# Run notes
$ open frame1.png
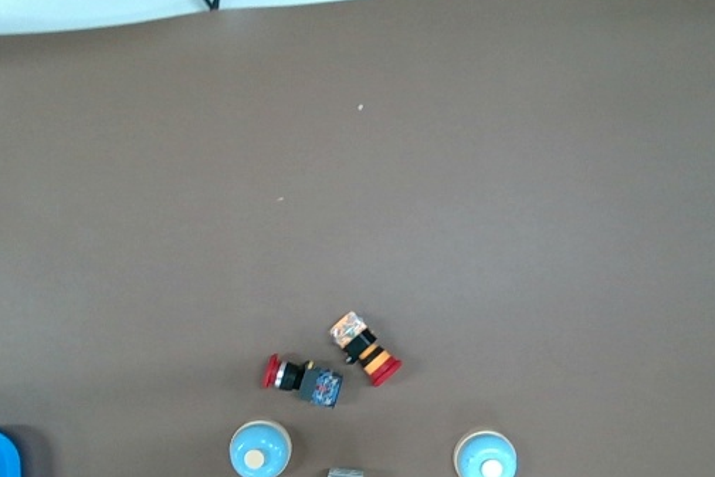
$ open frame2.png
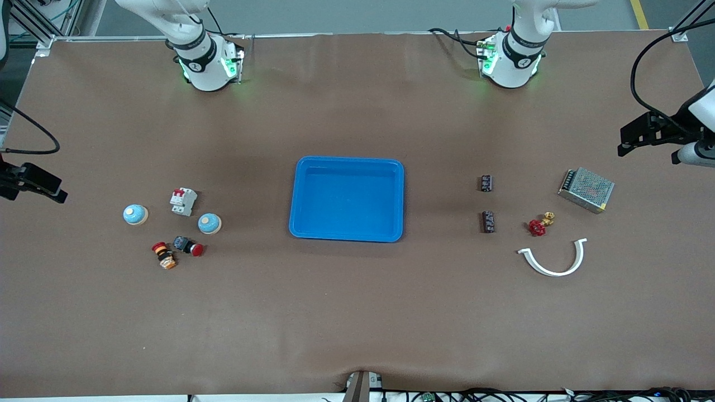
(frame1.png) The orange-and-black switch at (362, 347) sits 22 in from the camera.
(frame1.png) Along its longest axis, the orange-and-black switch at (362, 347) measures 3 in.
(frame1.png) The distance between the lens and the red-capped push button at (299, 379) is 22 in.
